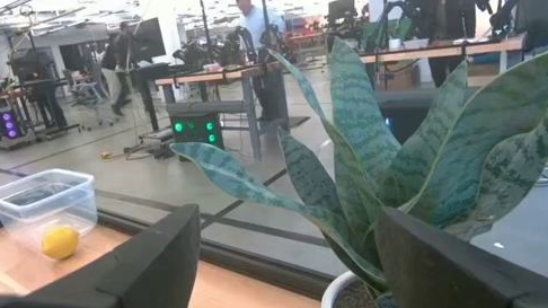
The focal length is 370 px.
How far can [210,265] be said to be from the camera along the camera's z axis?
0.43 metres

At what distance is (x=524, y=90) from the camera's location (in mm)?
108

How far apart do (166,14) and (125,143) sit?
1.61 m

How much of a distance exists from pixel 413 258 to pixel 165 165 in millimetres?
3786

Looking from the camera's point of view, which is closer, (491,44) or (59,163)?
(491,44)

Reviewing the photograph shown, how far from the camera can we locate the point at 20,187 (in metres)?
0.65

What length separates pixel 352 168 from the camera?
19.3 centimetres

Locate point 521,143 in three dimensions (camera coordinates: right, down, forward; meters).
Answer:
(0.123, -0.005, 0.188)

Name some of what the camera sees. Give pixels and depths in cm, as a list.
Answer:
- container (42, 205): 54.6 cm

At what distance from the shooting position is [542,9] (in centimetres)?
346.2

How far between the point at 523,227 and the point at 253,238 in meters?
1.43

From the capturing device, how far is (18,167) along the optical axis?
150.09 inches

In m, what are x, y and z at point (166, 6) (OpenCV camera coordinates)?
(-1.286, -1.754, 4.359)

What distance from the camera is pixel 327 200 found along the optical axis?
0.23 meters

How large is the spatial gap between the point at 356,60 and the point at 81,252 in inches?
18.20

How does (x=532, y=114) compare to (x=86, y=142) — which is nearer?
(x=532, y=114)

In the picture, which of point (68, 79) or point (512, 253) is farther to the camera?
point (68, 79)

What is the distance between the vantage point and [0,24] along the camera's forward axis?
431.3 cm
